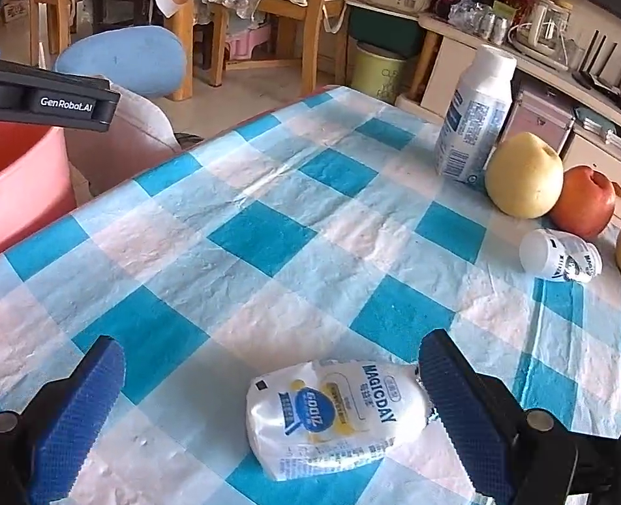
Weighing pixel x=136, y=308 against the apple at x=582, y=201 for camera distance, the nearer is pixel x=136, y=308.
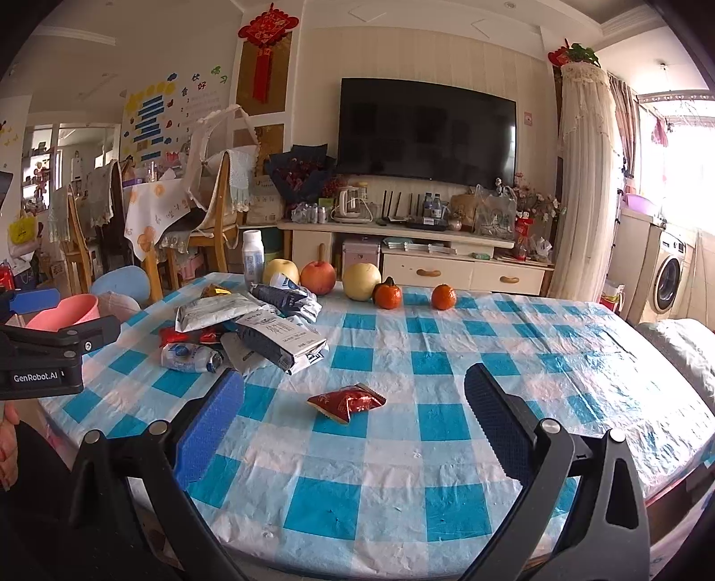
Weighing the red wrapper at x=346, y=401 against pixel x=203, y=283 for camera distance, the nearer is the red wrapper at x=346, y=401.
